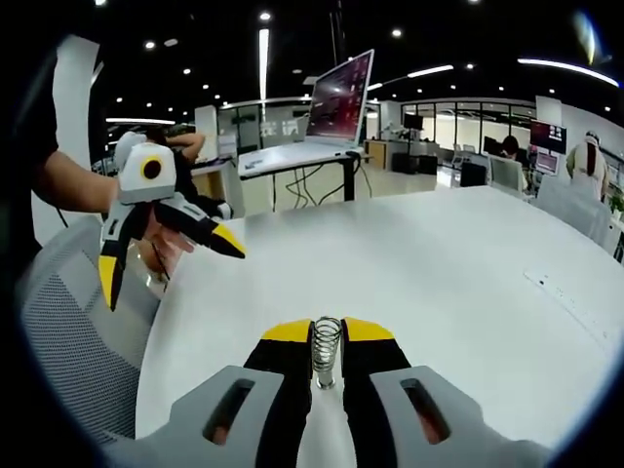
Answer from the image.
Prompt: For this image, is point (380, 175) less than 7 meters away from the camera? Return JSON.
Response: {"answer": true}

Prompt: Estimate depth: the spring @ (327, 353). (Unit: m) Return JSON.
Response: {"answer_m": 0.12}

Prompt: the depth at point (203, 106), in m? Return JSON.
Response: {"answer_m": 4.27}

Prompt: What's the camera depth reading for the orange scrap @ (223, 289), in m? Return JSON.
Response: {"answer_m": null}

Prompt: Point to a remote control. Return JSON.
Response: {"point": null}

